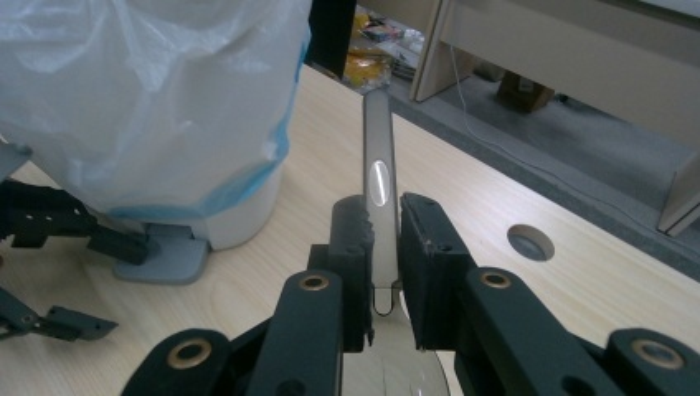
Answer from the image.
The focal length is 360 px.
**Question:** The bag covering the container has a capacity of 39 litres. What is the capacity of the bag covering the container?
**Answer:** 39 litres

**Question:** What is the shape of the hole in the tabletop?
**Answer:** Round

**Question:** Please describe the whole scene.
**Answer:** In the foreground, a black gripper grasps an upright utensil over a pale wood-grain tabletop. A container lined with a translucent white bag stands to the left, near parts of other dark mechanical equipment. Beyond the table, there is a grey floor with a brown box, a thin cable, assorted packaging and other furniture.

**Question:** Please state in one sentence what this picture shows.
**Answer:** A black robotic gripper holds a grey utensil by its handle above a light wooden table, beside a container covered with a translucent white bag.

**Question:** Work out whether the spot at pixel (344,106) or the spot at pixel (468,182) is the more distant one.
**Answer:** the spot at pixel (344,106)

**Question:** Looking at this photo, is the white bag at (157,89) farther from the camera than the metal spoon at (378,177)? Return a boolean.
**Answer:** true

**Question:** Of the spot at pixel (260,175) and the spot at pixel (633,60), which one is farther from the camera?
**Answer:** the spot at pixel (633,60)

